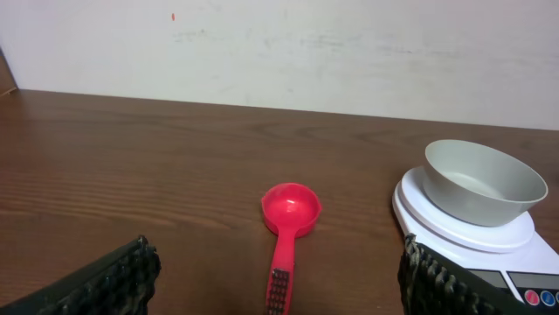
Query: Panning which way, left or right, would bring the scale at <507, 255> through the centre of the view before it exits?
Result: Right.
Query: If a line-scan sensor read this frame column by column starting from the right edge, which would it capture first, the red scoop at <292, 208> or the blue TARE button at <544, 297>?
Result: The blue TARE button.
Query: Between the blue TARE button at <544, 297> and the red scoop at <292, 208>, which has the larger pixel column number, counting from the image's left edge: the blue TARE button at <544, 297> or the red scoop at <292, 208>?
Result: The blue TARE button.
